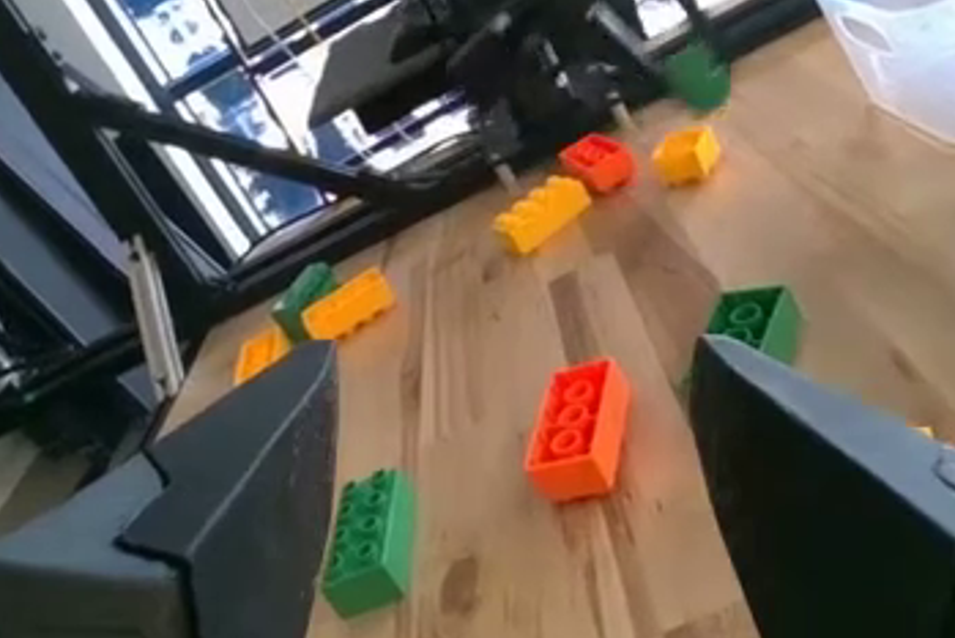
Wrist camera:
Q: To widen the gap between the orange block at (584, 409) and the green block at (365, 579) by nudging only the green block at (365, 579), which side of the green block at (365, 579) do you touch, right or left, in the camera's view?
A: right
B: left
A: A
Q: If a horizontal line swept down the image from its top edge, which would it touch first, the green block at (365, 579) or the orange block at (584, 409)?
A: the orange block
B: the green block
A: A
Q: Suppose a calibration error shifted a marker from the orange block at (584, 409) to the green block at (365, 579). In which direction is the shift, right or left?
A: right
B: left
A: B
